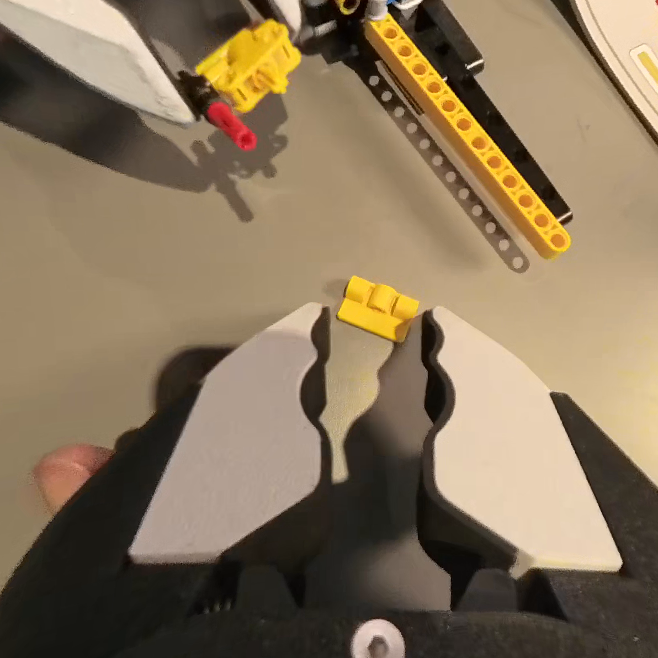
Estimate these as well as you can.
Input: What is the depth value of the long yellow beam at pixel <473, 136> (cm)? Round it. Number only.
Output: 14
Input: Estimate, in the real 3D scene, the distance from the long yellow beam at pixel <473, 136> to the small loose yellow connector at pixel <376, 307>. In cm, please. Round it. Number only.
Output: 6
Input: what depth is pixel <383, 16> at
In cm, please. Round it. Number only.
Output: 15
Input: What depth does the camera see the small loose yellow connector at pixel <376, 307> at (cm)? Round it. Number only.
Output: 15
